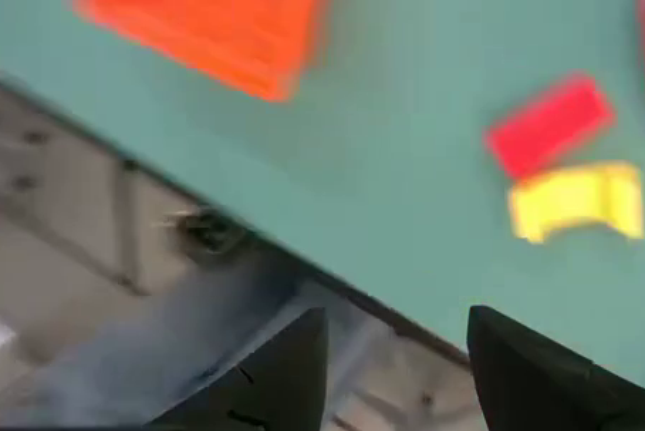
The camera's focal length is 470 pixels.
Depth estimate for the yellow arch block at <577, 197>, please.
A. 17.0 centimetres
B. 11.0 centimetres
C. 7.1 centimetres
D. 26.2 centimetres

D

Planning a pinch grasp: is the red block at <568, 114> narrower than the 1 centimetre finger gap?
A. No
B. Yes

A

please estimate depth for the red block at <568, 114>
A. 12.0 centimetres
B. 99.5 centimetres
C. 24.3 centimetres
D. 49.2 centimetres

C

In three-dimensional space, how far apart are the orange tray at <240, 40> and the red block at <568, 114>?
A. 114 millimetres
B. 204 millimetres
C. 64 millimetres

B

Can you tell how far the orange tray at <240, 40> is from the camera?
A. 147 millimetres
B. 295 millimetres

B

